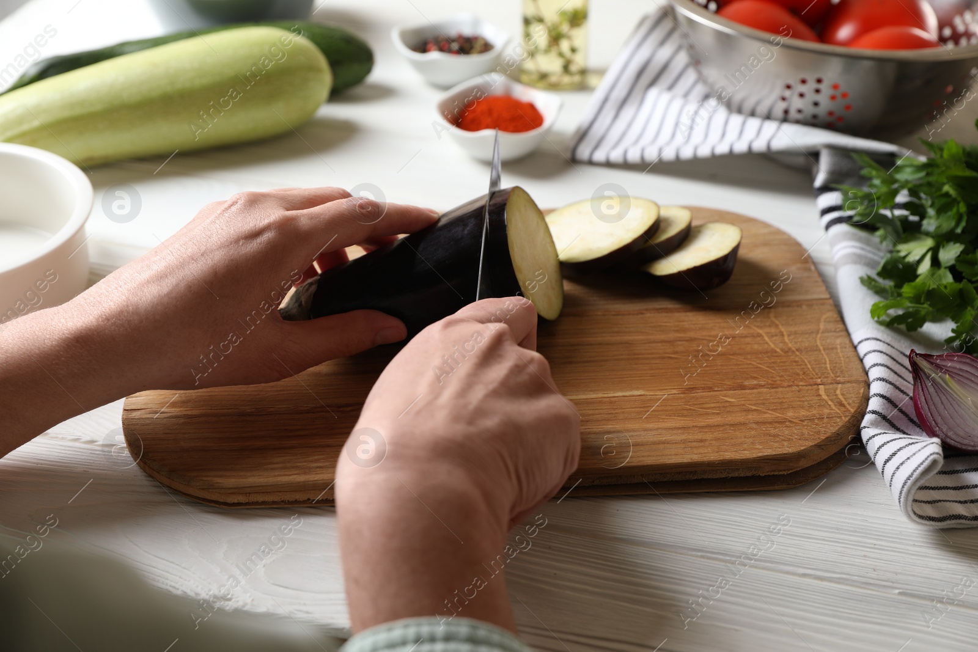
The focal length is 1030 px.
### What's the grasp width for the white ceramic bowl @ <488, 136>? Use cm.
8.7 centimeters

### Checking: how far is the knife @ <485, 219> from my camera right now? Use cm.
54.0 centimeters

### The white ceramic bowl @ <488, 136> is how far from the camera? Use cm.
72.3 centimeters

